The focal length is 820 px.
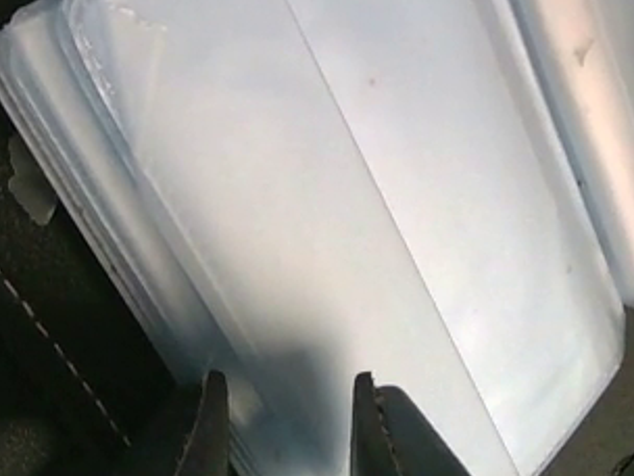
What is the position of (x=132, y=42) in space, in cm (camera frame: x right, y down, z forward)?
(-1.8, -1.9, 7.7)

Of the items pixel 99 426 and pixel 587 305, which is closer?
pixel 99 426

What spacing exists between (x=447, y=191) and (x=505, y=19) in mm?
26

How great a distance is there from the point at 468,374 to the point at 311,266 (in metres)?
0.032

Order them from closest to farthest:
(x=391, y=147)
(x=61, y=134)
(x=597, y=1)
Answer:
(x=61, y=134) < (x=391, y=147) < (x=597, y=1)

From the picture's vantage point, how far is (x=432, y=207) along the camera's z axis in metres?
0.106

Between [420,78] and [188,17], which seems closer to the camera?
[188,17]

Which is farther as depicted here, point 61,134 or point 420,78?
point 420,78

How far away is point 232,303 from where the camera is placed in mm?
90

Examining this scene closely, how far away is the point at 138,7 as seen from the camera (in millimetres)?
77

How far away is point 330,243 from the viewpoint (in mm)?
96

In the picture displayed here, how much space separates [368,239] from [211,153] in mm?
25

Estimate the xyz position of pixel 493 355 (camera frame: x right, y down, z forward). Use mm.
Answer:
(24, 16, 117)

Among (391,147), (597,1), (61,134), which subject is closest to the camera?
(61,134)

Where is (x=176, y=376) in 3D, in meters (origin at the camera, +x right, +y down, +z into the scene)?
(-0.016, 0.015, 0.094)

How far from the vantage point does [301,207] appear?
0.093 meters

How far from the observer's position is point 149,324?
0.090 metres

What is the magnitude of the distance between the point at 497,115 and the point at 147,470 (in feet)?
0.220

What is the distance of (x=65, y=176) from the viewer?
79 mm

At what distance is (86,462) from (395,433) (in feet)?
0.124

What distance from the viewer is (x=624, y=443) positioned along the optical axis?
0.532ft

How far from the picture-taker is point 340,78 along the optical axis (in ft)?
0.307
